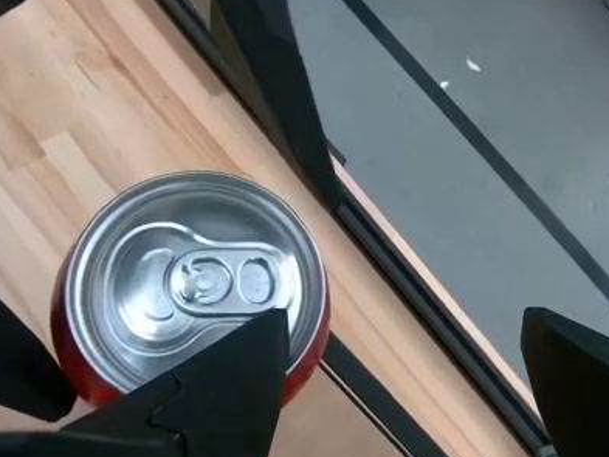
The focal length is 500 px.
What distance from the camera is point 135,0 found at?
0.484 m

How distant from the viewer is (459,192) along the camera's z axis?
1.529 meters

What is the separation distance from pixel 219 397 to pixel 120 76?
43.1 cm

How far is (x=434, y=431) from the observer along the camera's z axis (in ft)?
1.225

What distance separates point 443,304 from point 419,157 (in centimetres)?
121.4

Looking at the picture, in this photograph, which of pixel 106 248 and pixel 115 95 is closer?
pixel 106 248

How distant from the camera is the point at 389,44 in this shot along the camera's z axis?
1.727 m

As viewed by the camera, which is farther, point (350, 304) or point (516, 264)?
point (516, 264)

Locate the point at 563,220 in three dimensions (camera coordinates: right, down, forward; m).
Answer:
(0.860, -0.026, 1.577)

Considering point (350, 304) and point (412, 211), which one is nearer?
point (350, 304)

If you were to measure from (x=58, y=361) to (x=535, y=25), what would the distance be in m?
2.249

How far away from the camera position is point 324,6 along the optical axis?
1.731 meters

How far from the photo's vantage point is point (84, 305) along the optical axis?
4.48 inches

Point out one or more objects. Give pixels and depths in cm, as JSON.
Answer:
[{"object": "can", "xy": [189, 282], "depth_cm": 11.8}]

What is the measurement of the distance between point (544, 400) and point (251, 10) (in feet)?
0.314

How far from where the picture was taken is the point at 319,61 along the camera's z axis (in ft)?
5.322

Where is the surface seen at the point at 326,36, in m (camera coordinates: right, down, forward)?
(0.078, -0.634, 1.675)

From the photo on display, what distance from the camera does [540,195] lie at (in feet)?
5.239
